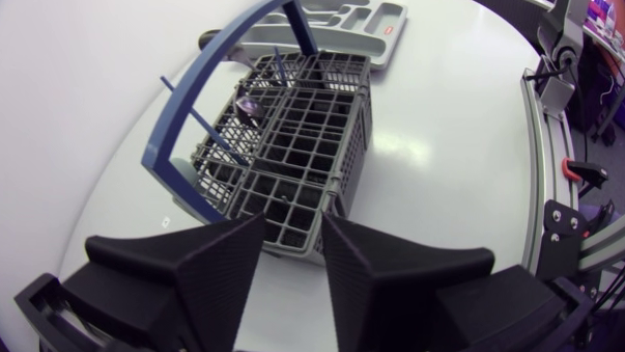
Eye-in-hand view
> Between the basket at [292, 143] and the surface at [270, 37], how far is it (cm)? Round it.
44 cm or so.
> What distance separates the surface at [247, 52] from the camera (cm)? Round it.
About 47 cm from the camera.
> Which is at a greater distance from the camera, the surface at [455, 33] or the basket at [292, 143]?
Farther: the surface at [455, 33]
